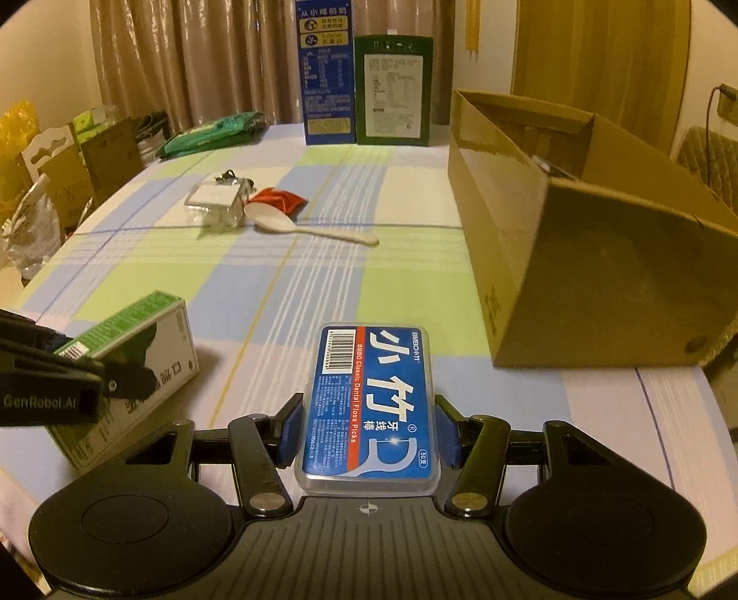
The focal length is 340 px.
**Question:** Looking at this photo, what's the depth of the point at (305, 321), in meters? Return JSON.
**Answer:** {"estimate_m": 0.26}

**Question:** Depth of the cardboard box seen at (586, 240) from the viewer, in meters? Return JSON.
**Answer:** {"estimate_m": 0.14}

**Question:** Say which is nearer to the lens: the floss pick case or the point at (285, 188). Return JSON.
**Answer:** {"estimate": "floss pick case"}

